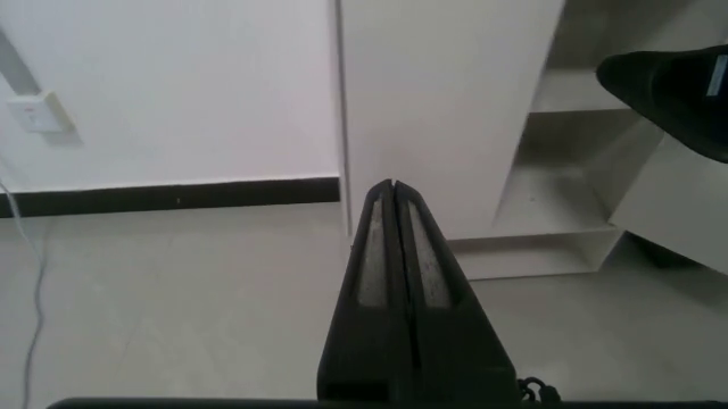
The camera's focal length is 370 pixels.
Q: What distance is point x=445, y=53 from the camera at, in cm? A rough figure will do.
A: Maybe 37cm.
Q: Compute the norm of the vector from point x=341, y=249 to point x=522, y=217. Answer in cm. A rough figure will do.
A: Around 32cm, point to point.
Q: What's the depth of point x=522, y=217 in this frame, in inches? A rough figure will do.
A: Its depth is about 23in.
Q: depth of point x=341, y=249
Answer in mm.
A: I'd say 684mm.
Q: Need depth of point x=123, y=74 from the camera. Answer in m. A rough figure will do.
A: About 0.59m from the camera.
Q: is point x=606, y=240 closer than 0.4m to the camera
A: No
